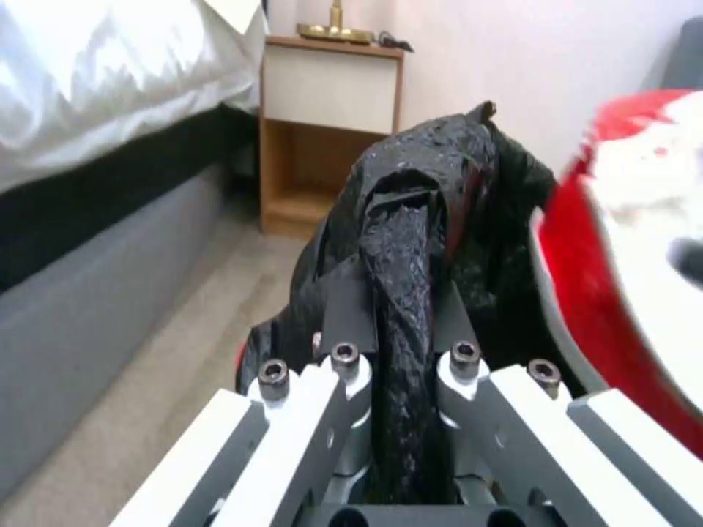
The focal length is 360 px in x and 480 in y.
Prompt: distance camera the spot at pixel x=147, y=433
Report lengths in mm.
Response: about 560 mm

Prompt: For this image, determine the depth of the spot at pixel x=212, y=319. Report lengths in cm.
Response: about 79.2 cm

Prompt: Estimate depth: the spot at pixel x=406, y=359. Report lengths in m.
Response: about 0.094 m

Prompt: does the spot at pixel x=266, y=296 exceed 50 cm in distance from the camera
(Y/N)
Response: Y

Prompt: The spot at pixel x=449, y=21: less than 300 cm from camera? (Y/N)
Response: Y

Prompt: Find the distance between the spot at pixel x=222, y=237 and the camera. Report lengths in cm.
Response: about 110.0 cm

